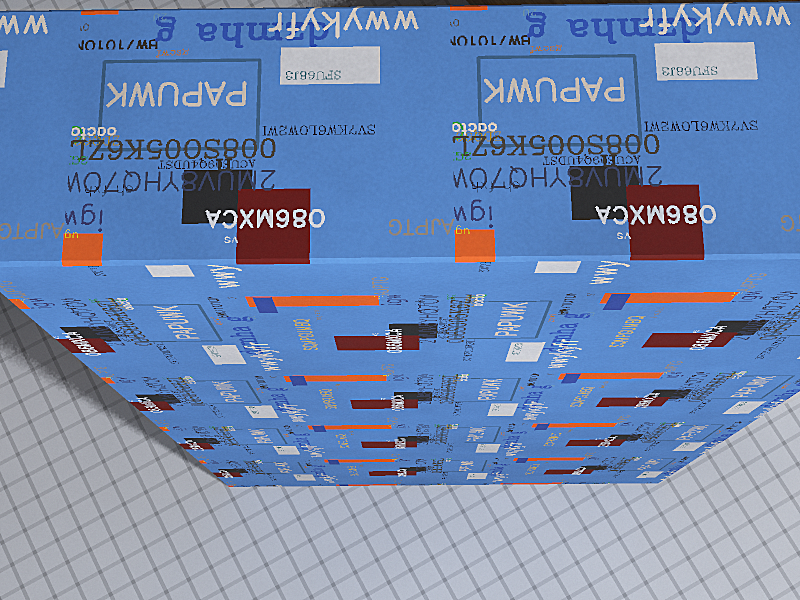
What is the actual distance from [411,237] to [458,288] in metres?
0.020

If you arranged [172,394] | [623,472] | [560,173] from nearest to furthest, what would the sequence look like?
[560,173] < [172,394] < [623,472]

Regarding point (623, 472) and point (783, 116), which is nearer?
point (783, 116)

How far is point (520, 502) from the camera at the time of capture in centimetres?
50.2

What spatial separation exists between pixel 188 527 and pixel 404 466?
0.111m

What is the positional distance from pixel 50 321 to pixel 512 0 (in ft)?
1.100

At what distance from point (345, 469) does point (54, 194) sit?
10.30 inches

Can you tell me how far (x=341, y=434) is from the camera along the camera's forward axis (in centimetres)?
38.0

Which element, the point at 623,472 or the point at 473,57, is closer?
the point at 473,57

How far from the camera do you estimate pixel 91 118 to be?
217 mm

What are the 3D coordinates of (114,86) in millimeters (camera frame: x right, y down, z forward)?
(-54, -40, 219)

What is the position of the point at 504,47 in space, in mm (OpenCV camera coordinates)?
(20, -48, 220)

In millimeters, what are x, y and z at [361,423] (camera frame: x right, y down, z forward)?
(-12, 38, 361)

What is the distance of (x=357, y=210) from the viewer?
21.1cm

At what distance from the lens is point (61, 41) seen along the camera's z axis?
221 mm

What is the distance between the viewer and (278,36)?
0.726 ft

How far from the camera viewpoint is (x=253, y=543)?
498 millimetres

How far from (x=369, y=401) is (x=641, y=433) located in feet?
0.341

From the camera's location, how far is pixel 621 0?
17.27 inches

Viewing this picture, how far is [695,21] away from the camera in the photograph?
0.726 feet

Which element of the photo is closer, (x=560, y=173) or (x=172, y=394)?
(x=560, y=173)

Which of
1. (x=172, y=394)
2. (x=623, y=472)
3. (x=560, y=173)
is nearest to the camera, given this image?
(x=560, y=173)

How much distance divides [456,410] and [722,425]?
0.090m
